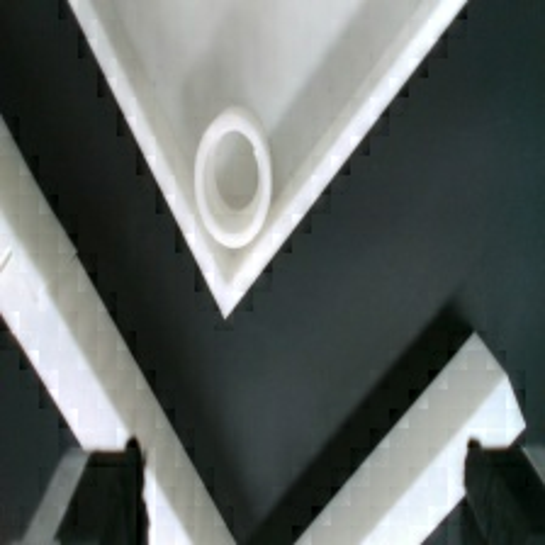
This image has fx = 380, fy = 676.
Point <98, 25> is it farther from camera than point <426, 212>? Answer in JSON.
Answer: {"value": false}
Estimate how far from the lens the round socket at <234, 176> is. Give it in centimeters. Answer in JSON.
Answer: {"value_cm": 19.0}
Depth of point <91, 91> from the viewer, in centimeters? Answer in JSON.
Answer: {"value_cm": 18.1}
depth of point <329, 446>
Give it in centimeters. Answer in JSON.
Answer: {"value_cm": 21.6}
